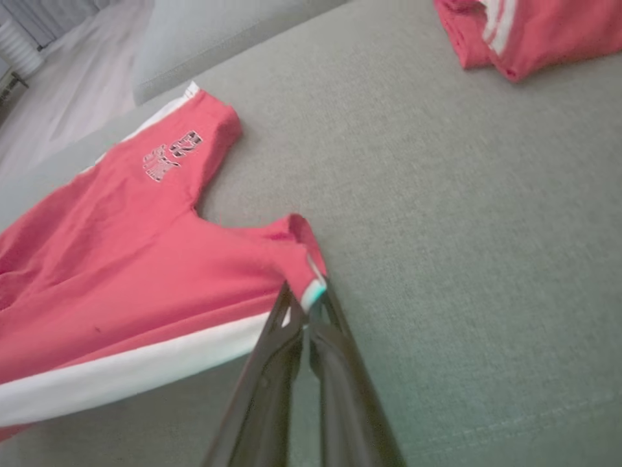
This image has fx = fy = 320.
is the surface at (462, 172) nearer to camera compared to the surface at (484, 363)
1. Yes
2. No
2. No
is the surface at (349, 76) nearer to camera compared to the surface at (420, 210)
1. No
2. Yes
1. No
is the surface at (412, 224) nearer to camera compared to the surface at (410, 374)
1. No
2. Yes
1. No
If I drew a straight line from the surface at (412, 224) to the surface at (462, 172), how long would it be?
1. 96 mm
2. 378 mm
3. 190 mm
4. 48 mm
4. 48 mm
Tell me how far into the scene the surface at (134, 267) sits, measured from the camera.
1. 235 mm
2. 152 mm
1. 235 mm
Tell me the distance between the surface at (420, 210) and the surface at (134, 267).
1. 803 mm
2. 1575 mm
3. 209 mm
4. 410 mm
3. 209 mm
